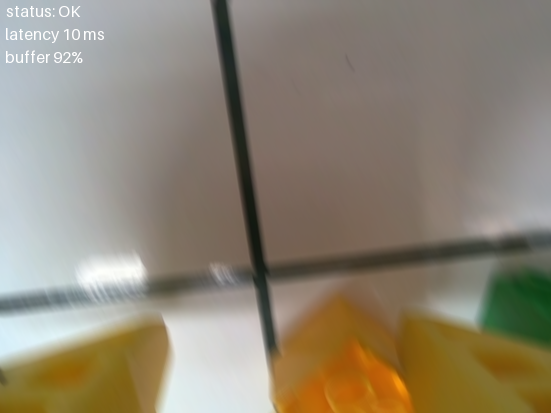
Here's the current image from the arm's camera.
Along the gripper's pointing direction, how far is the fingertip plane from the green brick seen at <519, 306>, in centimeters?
0.8
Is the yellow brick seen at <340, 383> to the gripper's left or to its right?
right
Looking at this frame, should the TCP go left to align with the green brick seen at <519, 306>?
nope
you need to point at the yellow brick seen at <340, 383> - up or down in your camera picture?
down
